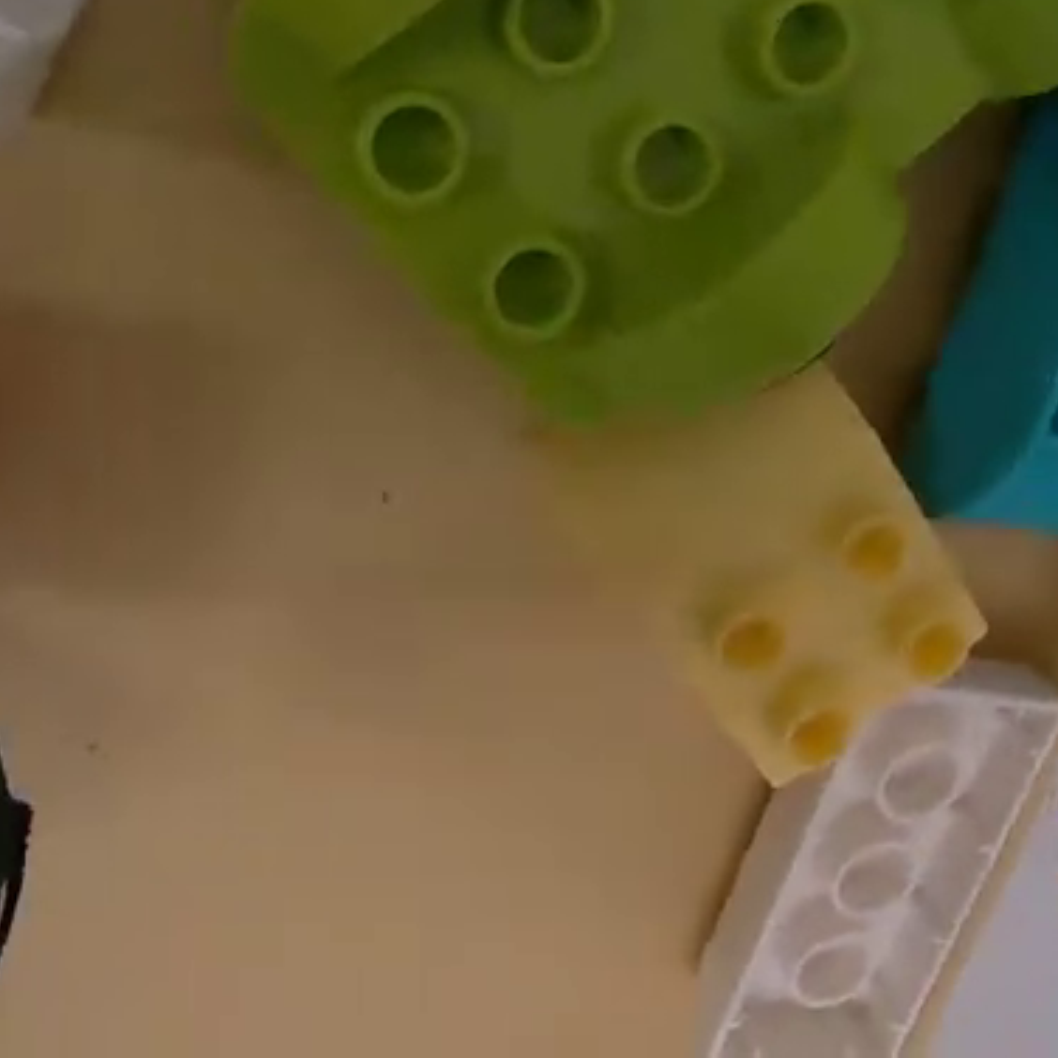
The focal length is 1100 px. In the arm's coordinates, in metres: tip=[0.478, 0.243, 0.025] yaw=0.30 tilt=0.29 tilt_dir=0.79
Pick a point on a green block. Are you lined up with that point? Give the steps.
Green block: pixel (693, 57)
Going straight down, the gripper lands at: (451, 576)
Gap right in the image: about 0.019 m
Gap up in the image: about 0.060 m
Image right, in the arm's axes = (cos(yaw), sin(yaw)) = (cos(0.30), sin(0.30)) = (0.955, 0.296)
Image up, in the arm's axes = (-sin(yaw), cos(yaw)) = (-0.296, 0.955)
Move = gap right * image right + gap up * image up = 0.019 * (0.955, 0.296) + 0.060 * (-0.296, 0.955) = (0.000, 0.063) m
New position = tip + move = (0.478, 0.243) + (0.000, 0.063) = (0.478, 0.306) m
Distance to move = sqrt(0.000^2 + 0.063^2) = 0.063 m
Lined up (within 0.02 m)? 0.063 >= 0.02, so no
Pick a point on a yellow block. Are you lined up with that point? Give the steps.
Yellow block: pixel (792, 603)
Going straight down, the gripper lands at: (451, 576)
Gap right in the image: about 0.033 m
Gap up in the image: about 0.003 m
Image right, in the arm's axes = (cos(yaw), sin(yaw)) = (cos(0.30), sin(0.30)) = (0.955, 0.296)
Image up, in the arm's axes = (-sin(yaw), cos(yaw)) = (-0.296, 0.955)
Move = gap right * image right + gap up * image up = 0.033 * (0.955, 0.296) + 0.003 * (-0.296, 0.955) = (0.031, 0.013) m
New position = tip + move = (0.478, 0.243) + (0.031, 0.013) = (0.509, 0.256) m
Distance to move = sqrt(0.031^2 + 0.013^2) = 0.034 m
Lined up (within 0.02 m)? 0.034 >= 0.02, so no
